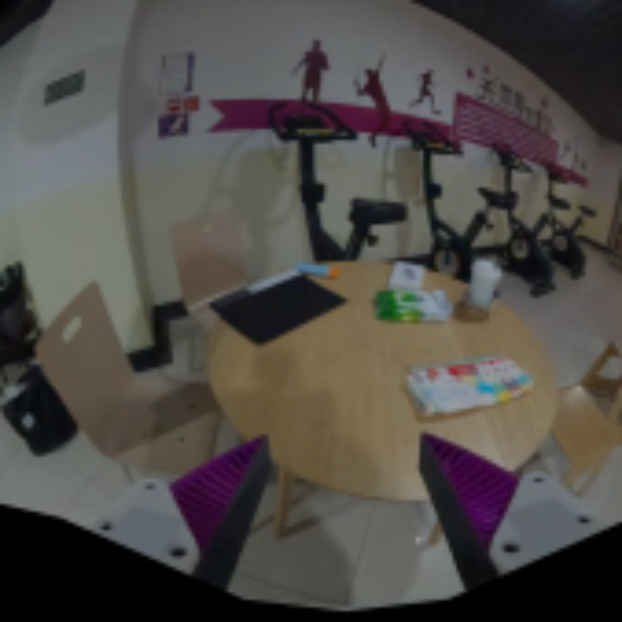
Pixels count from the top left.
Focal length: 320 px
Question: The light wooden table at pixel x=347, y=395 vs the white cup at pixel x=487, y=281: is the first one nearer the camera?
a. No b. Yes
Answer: b

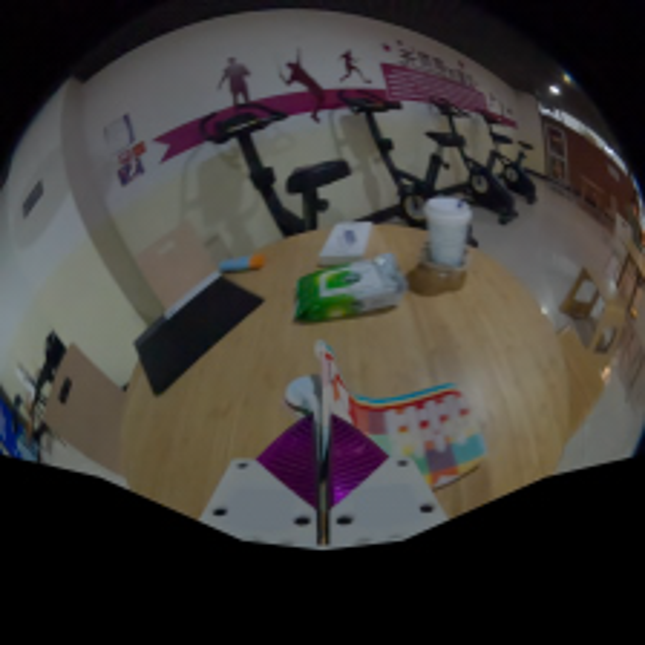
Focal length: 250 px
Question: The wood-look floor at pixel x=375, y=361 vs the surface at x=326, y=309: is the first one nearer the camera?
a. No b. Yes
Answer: b

